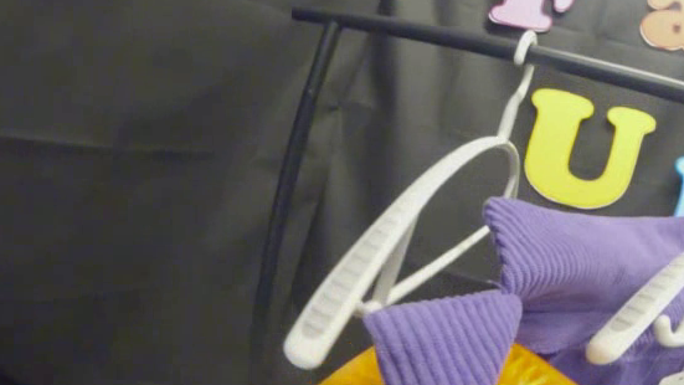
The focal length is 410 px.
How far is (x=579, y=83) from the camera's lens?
2.950ft

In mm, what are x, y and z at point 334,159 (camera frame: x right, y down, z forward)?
(-22, -105, 1128)

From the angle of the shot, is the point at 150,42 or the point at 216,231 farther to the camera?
the point at 216,231

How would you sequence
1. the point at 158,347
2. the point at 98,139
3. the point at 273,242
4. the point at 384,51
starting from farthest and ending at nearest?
1. the point at 384,51
2. the point at 158,347
3. the point at 98,139
4. the point at 273,242

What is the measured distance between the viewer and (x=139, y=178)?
77.8 centimetres

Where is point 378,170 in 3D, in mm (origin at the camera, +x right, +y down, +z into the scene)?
(97, -66, 1066)

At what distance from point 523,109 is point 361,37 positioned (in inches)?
21.10

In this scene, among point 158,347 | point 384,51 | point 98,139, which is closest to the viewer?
point 98,139

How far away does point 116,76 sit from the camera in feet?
2.205

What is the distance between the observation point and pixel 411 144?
104.1 centimetres

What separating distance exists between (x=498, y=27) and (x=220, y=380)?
146.8cm

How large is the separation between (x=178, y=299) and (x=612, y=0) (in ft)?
5.087

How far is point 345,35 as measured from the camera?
1.053 m

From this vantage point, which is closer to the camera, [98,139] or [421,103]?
[98,139]

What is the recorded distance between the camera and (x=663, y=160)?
77.8 centimetres

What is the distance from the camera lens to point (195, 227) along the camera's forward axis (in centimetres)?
91.2

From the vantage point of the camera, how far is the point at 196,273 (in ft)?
3.075

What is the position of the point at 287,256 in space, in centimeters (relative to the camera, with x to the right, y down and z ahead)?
(-15.5, 20.3, 108.4)

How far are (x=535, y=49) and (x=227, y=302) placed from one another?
99.9cm

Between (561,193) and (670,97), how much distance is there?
0.761 m

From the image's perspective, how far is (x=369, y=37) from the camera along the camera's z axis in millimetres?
1108

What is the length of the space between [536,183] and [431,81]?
1.422 feet
